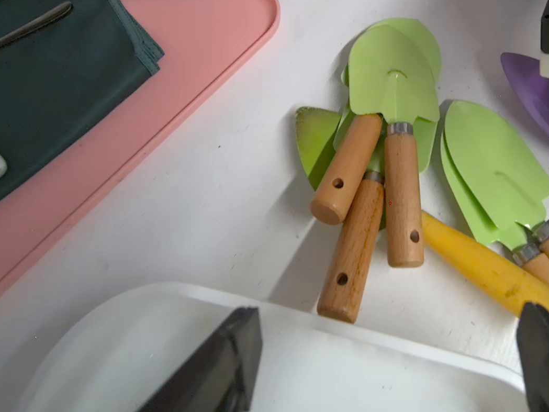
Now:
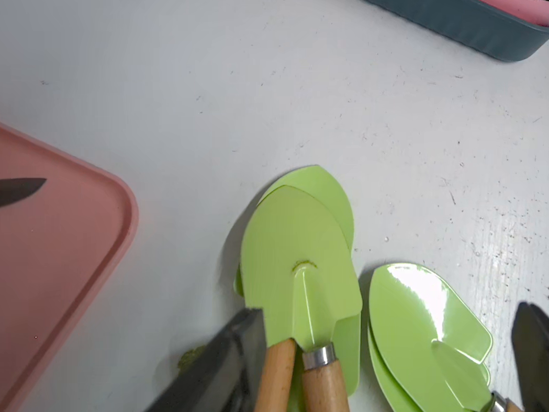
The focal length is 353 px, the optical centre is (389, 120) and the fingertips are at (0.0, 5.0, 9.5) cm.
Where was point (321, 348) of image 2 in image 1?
[403, 123]
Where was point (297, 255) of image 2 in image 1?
[392, 66]
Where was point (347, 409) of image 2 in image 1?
[417, 176]
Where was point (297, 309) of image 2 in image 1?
[387, 97]
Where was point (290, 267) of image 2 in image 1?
[385, 71]
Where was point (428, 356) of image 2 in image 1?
[491, 177]
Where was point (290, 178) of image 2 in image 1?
[391, 22]
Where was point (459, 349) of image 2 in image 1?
[520, 183]
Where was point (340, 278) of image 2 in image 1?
[423, 92]
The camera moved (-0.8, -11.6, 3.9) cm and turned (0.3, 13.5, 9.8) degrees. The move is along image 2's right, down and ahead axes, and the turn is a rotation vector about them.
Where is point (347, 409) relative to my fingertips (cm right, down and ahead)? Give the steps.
Same point in image 1: (417, 176)
Lens distortion: small
With the camera's turn undone = (417, 176) rotated by (-0.3, -13.5, -9.8) degrees = (343, 180)
Disparity in y = 180 - 409 = -229 px
Pixels from centre = 180 - 120 = 60 px
Depth = (focal length · move down - pixels from centre · move ahead) / disparity = (353 · (-11.6) - 60 · 3.9) / (-229) = (-4094.8 - 234) / (-229) = -4328.8 / (-229) = 18.9 cm
Right of the camera ≈ -2.3 cm
Down from the camera ≈ 14.5 cm
From the fingertips = (right, down, depth) - fingertips = (-2.3, 14.5, 18.9) - (0.0, 5.0, 9.5) = (-2.3, 9.5, 9.4) cm
Between the fingers? no
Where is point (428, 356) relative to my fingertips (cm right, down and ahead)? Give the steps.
Same point in image 1: (491, 177)
Lens distortion: small
With the camera's turn undone = (491, 177) rotated by (-0.3, -13.5, -9.8) degrees = (413, 166)
Disparity in y = 166 - 356 = -190 px
Pixels from centre = 166 - 120 = 46 px
Depth = (focal length · move down - pixels from centre · move ahead) / disparity = (353 · (-11.6) - 46 · 3.9) / (-190) = (-4094.8 - 179.4) / (-190) = -4274.2 / (-190) = 22.5 cm
Right of the camera ≈ 2.5 cm
Down from the camera ≈ 14.1 cm
From the fingertips = (right, down, depth) - fingertips = (2.5, 14.1, 22.5) - (0.0, 5.0, 9.5) = (2.5, 9.1, 13.0) cm
Between the fingers? no
